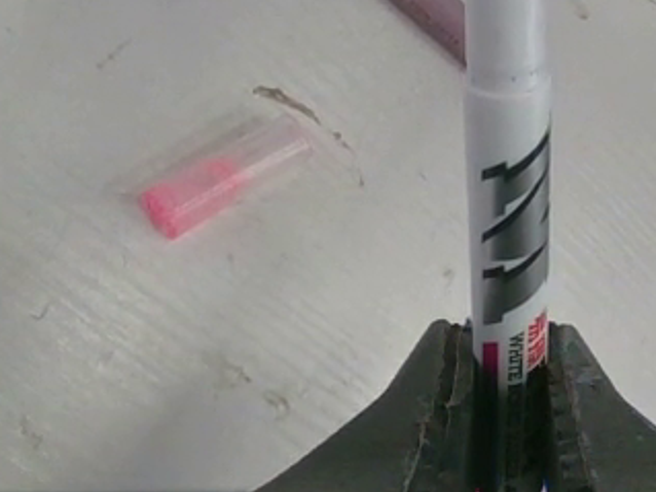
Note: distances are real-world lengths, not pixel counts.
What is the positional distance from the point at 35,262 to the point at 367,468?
13.7cm

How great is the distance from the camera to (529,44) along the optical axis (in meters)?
0.095

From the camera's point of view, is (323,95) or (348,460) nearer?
(348,460)

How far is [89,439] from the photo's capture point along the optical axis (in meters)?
0.206

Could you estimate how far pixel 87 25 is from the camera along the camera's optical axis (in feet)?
0.709

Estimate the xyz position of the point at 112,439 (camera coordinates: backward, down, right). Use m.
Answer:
(-0.207, 0.042, -0.045)

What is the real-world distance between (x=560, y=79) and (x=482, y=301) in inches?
6.43

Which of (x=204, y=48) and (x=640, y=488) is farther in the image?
(x=204, y=48)

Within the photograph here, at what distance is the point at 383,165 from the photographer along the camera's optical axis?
235mm

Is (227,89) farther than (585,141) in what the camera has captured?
No

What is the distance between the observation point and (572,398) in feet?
0.337

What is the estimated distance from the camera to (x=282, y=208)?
0.225m

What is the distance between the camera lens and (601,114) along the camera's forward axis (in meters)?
0.259

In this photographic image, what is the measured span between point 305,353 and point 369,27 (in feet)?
0.282

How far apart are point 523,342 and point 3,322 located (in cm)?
12.9

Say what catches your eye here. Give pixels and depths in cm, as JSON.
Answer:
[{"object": "pink cap", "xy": [225, 176], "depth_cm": 21.3}, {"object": "white pen", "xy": [504, 124], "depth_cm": 9.8}]

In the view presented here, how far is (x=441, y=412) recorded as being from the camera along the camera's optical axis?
0.101 m

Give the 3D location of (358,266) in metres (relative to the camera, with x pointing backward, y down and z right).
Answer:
(-0.229, 0.005, 0.008)
